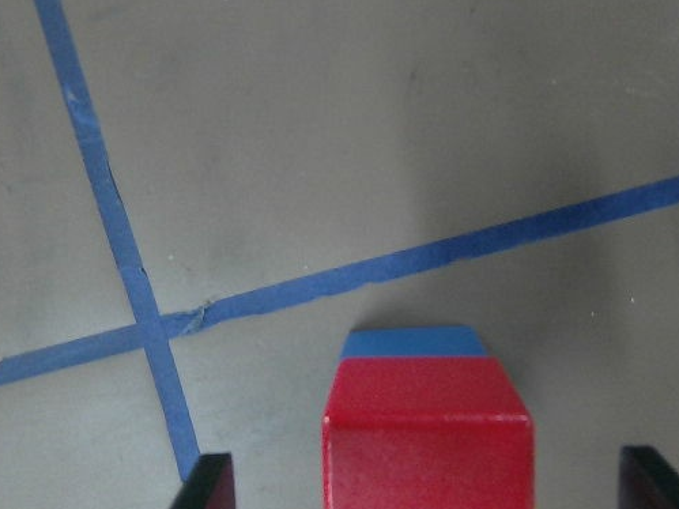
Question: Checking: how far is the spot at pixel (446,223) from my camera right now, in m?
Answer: Looking through the camera, the spot at pixel (446,223) is about 0.234 metres away.

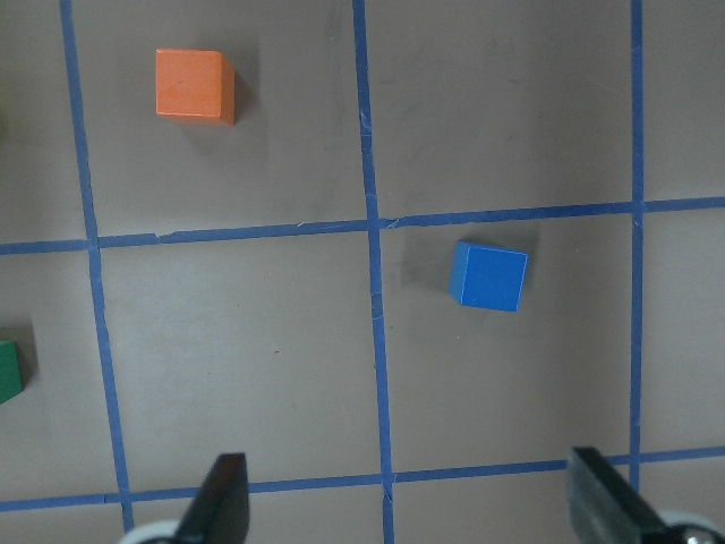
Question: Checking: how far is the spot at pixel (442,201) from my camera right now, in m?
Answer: Looking through the camera, the spot at pixel (442,201) is about 0.461 metres away.

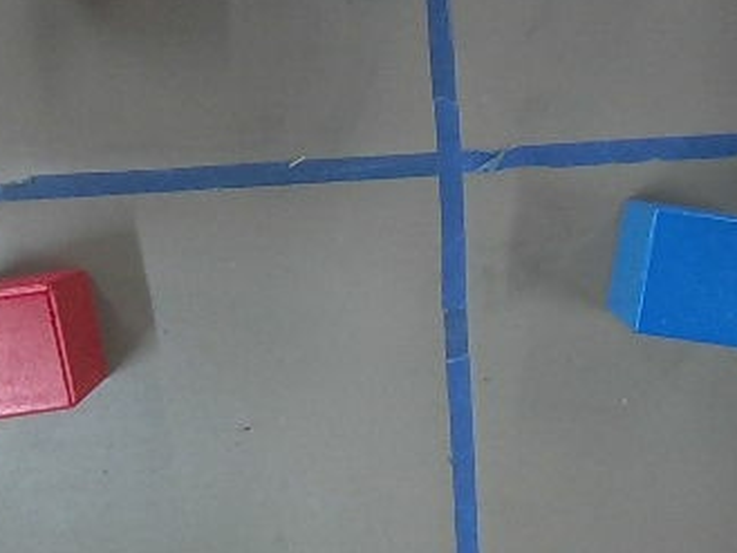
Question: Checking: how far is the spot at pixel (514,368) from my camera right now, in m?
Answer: Looking through the camera, the spot at pixel (514,368) is about 0.445 metres away.

